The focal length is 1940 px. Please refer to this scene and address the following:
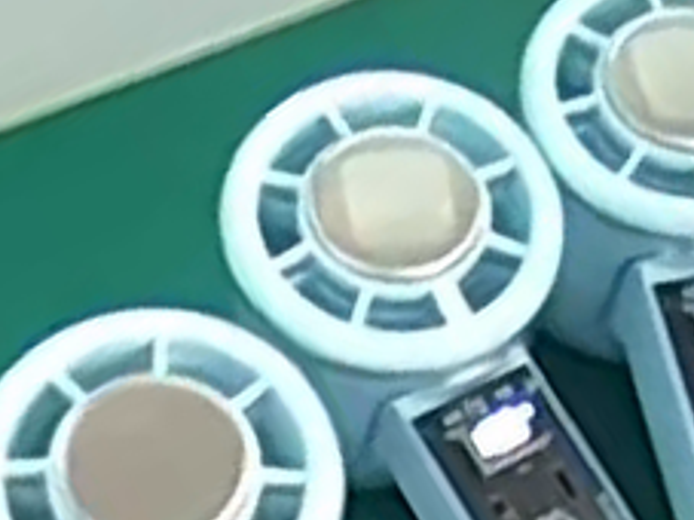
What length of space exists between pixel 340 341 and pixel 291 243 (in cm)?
2.2

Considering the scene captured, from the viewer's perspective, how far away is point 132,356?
0.312m

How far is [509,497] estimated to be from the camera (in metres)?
0.324

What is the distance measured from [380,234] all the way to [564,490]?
0.173 ft

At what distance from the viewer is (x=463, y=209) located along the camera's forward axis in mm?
331

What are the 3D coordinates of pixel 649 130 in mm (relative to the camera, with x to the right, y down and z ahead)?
(53, -23, 345)

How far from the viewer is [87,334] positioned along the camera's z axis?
0.314m

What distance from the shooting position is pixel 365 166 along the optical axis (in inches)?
13.05

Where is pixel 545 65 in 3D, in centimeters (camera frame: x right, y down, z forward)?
(3.6, -3.5, 35.4)

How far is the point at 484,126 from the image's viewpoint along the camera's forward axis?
1.125ft

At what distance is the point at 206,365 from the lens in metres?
0.314

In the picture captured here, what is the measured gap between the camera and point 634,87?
347mm

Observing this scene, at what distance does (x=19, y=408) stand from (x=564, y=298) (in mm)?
121

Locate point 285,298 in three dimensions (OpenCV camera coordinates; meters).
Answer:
(-0.010, 0.006, 0.323)

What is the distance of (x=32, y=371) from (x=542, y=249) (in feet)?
0.291

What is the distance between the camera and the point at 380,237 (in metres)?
0.326
